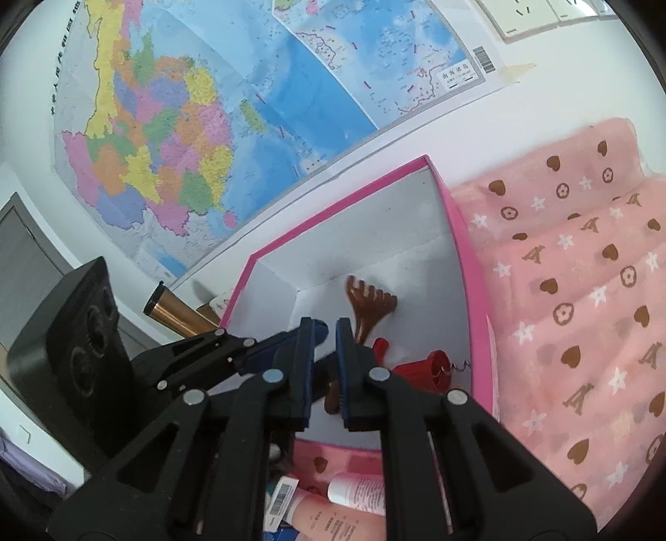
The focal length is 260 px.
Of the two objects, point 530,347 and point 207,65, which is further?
point 207,65

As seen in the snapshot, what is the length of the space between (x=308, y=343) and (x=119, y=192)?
59.2cm

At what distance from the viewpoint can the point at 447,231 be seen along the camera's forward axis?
27.8 cm

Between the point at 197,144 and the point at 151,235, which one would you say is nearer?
the point at 197,144

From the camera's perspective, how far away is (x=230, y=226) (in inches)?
16.25

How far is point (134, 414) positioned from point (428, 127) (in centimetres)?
33.0

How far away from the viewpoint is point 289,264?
382 mm

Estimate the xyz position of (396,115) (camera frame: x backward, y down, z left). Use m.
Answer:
(-0.224, -0.150, -0.076)

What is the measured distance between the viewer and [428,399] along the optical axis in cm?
6.7

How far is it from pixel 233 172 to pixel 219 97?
0.364 feet

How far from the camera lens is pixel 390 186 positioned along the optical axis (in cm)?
25.3

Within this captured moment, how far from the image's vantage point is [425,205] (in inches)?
10.21

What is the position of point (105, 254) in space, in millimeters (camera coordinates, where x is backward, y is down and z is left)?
(-715, -28, 830)

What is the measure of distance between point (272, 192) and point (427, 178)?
0.20 meters

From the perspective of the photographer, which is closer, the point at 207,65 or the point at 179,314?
the point at 207,65

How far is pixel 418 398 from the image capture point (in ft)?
0.22

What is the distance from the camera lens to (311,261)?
0.37 m

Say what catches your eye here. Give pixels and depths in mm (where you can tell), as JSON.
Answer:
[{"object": "brown wooden scratcher", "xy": [369, 306], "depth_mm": 262}, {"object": "pink blanket", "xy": [583, 291]}]
